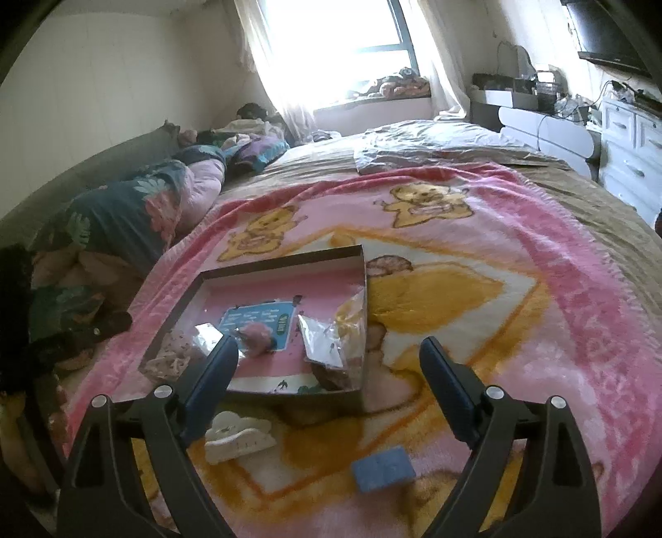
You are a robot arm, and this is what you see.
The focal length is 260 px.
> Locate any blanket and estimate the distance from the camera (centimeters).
column 517, row 269, 28 centimetres
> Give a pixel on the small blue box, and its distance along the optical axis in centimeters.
column 383, row 468, 14 centimetres
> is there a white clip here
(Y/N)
Y.
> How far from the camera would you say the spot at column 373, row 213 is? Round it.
The camera is 51 centimetres from the spot at column 373, row 213.
